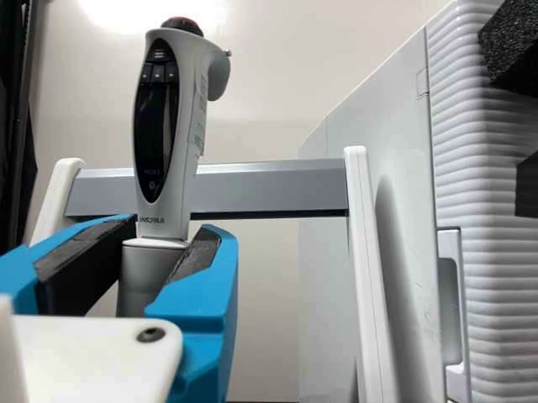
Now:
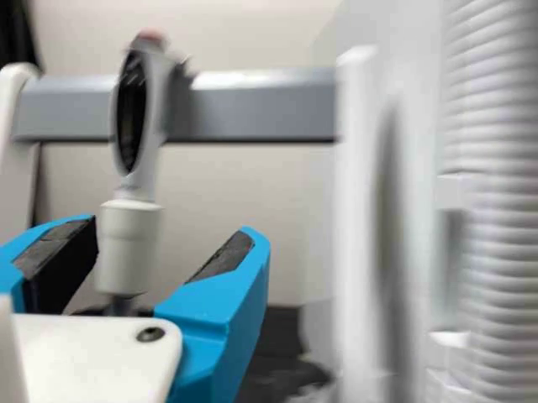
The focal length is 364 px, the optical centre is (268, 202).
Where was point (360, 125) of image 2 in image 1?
[364, 199]
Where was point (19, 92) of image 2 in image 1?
[74, 178]
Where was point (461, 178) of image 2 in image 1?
[451, 232]
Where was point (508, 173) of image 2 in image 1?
[485, 225]
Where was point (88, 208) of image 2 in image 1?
hidden
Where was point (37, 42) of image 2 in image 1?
[34, 146]
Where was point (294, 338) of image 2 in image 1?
out of view
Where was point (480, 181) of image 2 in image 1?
[465, 233]
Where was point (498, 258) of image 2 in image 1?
[490, 289]
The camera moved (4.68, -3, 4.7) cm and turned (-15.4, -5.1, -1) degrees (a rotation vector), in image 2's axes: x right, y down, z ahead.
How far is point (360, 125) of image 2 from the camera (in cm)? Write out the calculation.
Same point in image 1: (364, 199)
Lens distortion: small
Without the rotation = (364, 199) rotated by (15.4, 5.1, 1) degrees = (405, 99)
Disparity in x = 405 - 360 = 45 px
Pixels from centre = 405 - 268 = 137 px
Depth = (focal length * move right - pixels from centre * move ahead) / disparity = (364 * 4.68 - 137 * 4.7) / 45 = (1703.52 - 643.9) / 45 = 1059.62 / 45 = 23.5 cm
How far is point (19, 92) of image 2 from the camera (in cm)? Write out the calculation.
Same point in image 1: (74, 178)
Lens distortion: small
Without the rotation = (74, 178) rotated by (15.4, 5.1, 1) degrees = (106, 75)
Disparity in x = 106 - 19 = 87 px
Pixels from centre = 106 - 268 = -162 px
Depth = (focal length * move right - pixels from centre * move ahead) / disparity = (364 * 4.68 - (-162) * 4.7) / 87 = (1703.52 - (-761.4)) / 87 = 2464.92 / 87 = 28.3 cm
